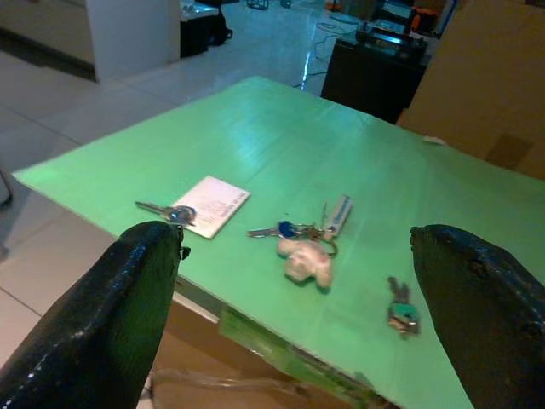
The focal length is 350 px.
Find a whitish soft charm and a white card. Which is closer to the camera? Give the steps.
Whitish soft charm: at (307, 260), depth ~ 27.2 cm
White card: at (216, 199), depth ~ 34.2 cm
Compare the depths: 27.2 < 34.2
Closer to the camera: whitish soft charm
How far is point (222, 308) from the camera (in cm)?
26.4
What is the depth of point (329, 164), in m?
0.450
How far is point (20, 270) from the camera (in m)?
0.880
